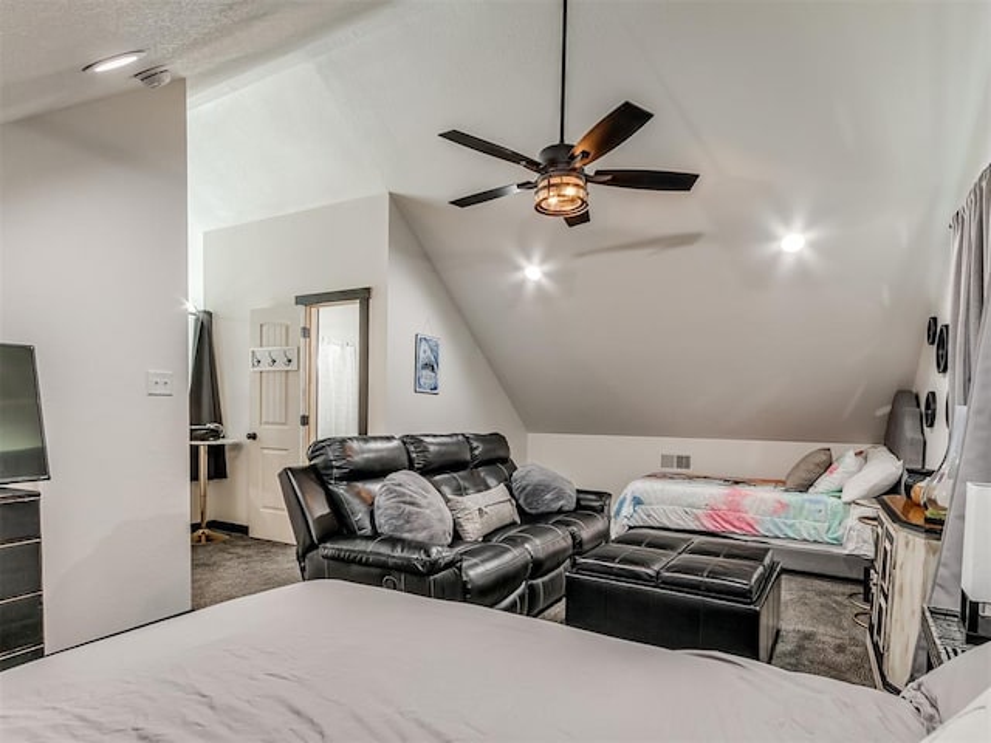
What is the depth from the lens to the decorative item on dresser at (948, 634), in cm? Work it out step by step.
Edges: (926, 607), (953, 658)
True size across the line of sight: about 15.8 cm
Size in pixels = sqrt((953 - 926)^2 + (658 - 607)^2) = 58 px
Focal length: about 590 px
Distance = focal length * true size / size in pixels = 590 * 15.8 / 58 = 160.7 cm
